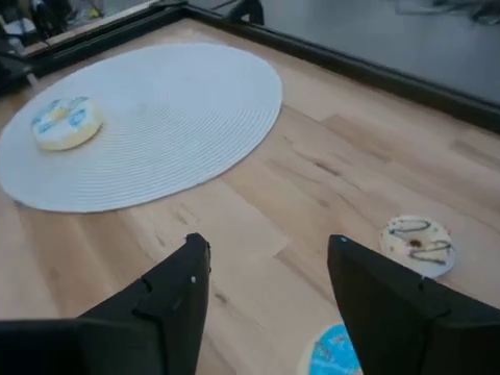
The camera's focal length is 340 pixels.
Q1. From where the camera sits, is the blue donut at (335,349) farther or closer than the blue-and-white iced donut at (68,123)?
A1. closer

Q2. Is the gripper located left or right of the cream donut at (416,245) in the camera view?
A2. left

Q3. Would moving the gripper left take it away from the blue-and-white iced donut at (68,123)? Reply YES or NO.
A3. NO

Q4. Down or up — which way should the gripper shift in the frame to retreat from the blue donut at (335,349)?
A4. up

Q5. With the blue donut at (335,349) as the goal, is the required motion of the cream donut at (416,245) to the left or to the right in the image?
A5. left

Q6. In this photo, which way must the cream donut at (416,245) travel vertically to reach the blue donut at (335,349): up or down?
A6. down

